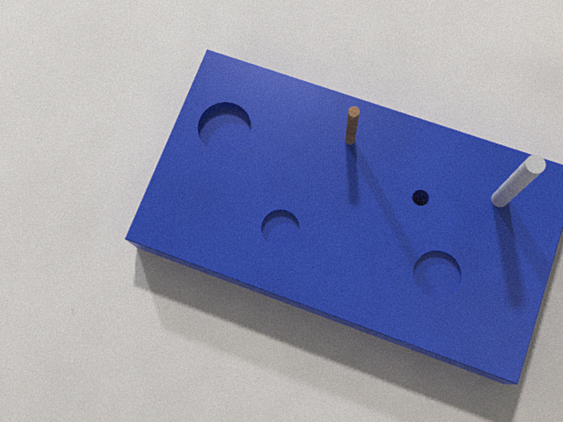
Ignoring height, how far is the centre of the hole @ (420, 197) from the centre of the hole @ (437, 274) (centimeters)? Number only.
3.6
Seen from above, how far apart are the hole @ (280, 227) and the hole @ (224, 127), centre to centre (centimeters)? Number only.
5.7
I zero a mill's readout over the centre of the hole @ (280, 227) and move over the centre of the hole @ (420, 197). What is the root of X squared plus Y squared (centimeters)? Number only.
6.6
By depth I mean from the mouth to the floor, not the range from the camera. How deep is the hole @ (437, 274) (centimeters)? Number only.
0.3
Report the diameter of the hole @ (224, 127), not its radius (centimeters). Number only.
2.6
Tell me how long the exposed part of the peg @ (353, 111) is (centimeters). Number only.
3.5
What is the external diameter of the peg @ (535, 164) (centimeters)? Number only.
0.7
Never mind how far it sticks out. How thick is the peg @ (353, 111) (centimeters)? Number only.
0.5
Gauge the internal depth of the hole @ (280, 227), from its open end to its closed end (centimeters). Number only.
0.3
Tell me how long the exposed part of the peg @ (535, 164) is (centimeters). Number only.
5.2
